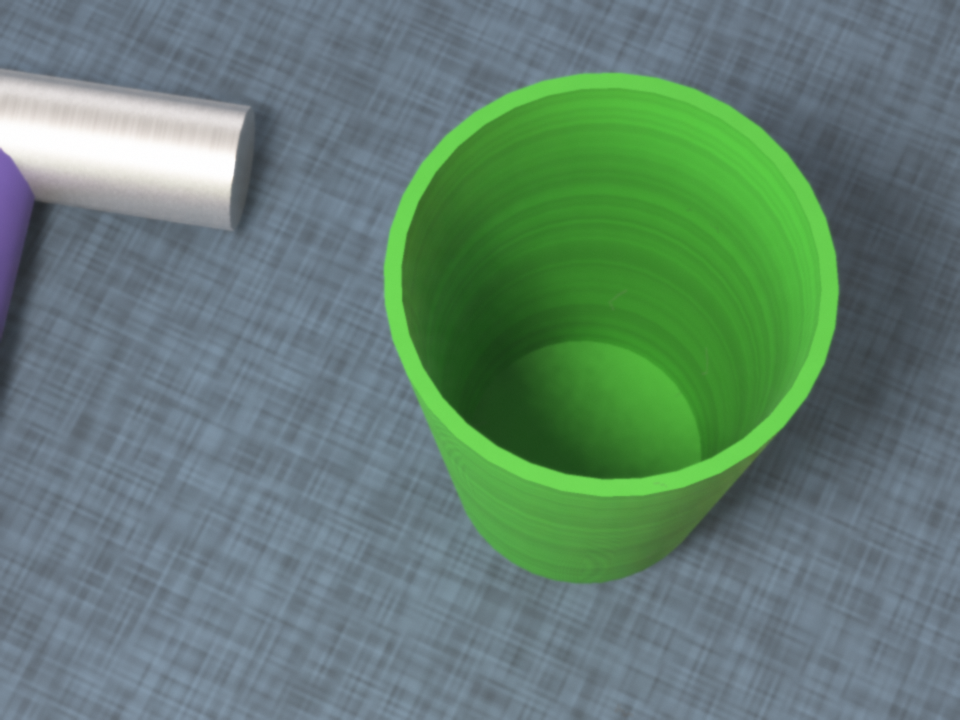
Do you think pixel (668,498) or the cup located at (606,313) is closer to the camera?
(A) the cup located at (606,313)
(B) pixel (668,498)
=> (B)
Let me know the depth of pixel (596,287).
(A) 4898mm
(B) 2329mm
(C) 1108mm
(D) 527mm
=> (D)
Estimate the camera's range to pixel (491,246).
(A) 1080mm
(B) 496mm
(C) 228mm
=> (B)
Please determine how far apart pixel (659,623) and the cup located at (606,313) are.
(A) 97mm
(B) 65mm
(C) 44mm
=> (B)
Where along the depth axis is pixel (74,558), counting from the camera?
(A) 536mm
(B) 797mm
=> (A)
How far away from the viewer does pixel (624,118) sit?
(A) 301mm
(B) 194mm
(C) 125mm
(D) 468mm
=> (D)
